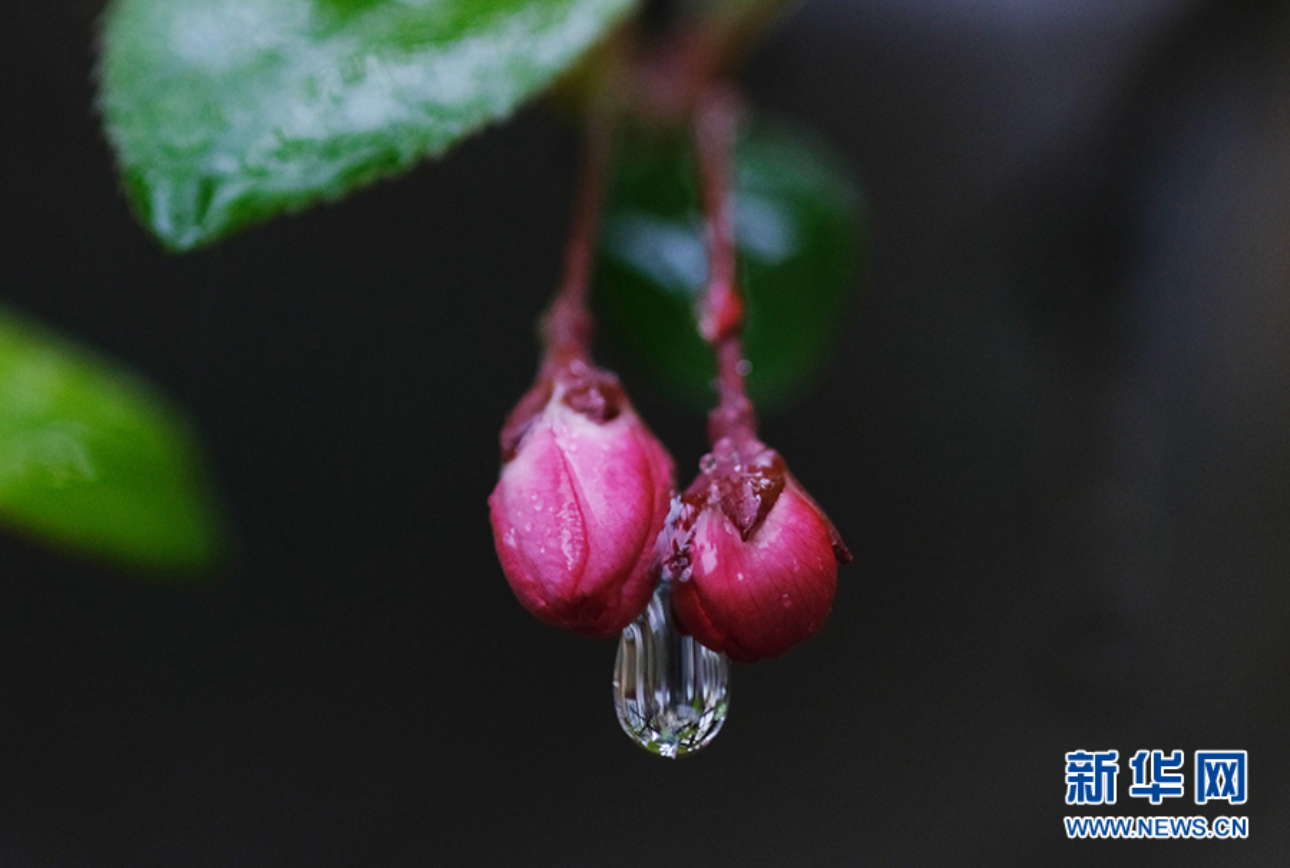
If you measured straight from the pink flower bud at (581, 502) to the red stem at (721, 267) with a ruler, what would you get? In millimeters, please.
20 mm
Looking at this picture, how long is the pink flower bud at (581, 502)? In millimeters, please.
12 mm
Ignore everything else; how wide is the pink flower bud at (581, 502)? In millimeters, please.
8 mm
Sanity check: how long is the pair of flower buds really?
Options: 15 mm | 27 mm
15 mm
